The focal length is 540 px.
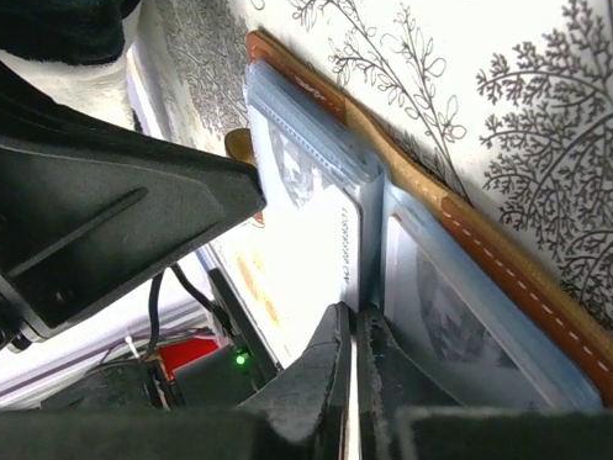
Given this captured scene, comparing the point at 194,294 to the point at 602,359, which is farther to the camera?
the point at 194,294

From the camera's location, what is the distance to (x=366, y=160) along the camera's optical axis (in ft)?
0.41

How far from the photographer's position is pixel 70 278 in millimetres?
184

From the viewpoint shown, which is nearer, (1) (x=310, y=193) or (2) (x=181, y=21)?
(1) (x=310, y=193)

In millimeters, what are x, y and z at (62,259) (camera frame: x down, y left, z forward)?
(10, 79, 182)

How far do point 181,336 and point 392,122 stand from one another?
63.4 cm

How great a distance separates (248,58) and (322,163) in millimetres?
75

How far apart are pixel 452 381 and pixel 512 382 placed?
2.3 cm

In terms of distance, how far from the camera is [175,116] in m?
0.37

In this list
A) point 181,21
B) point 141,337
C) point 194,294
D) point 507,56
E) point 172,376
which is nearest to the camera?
point 507,56

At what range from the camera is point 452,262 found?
10.2 cm

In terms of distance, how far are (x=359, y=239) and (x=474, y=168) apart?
0.131ft

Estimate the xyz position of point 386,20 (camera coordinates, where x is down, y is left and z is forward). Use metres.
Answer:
(-0.041, -0.016, 0.104)

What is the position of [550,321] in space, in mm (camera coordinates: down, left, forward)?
(15, -41, 86)

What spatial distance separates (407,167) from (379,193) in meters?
0.01

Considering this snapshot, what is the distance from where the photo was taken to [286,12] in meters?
0.15

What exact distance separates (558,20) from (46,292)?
16.7 cm

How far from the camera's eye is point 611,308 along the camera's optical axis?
0.251 ft

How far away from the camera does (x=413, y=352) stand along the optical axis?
0.13 m

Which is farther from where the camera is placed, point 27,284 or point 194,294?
point 194,294

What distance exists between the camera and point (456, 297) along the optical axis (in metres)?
0.10

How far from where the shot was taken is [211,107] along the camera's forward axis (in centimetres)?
26.8

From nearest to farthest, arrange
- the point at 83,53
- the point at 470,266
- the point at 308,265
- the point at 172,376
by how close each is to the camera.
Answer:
the point at 470,266, the point at 308,265, the point at 83,53, the point at 172,376
